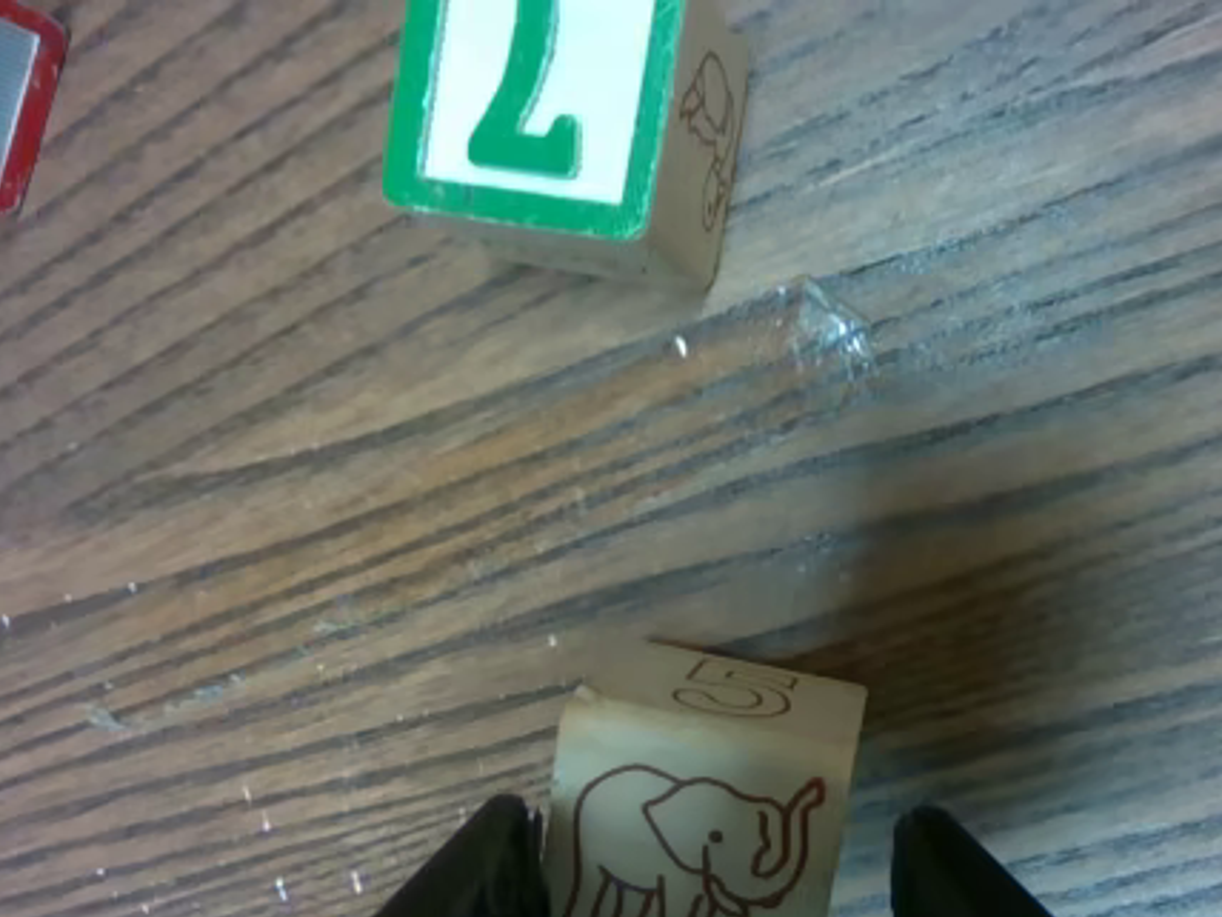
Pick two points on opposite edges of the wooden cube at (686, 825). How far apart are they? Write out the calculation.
Real size ≈ 2.8 cm
Edge pixels: (551, 799), (837, 854)
Apparent size = √((837 − 551)² + (854 − 799)²) = 291 px
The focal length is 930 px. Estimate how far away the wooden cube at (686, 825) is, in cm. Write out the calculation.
Depth = focal length × real size ÷ apparent size = 930 × 2.8 ÷ 291 = 8.9 cm
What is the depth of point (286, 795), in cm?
13.7
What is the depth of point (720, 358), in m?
0.12
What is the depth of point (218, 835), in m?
0.14
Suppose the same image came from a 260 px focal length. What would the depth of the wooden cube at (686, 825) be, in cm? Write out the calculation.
Depth = focal length × real size ÷ apparent size = 260 × 2.8 ÷ 291 = 2.5 cm
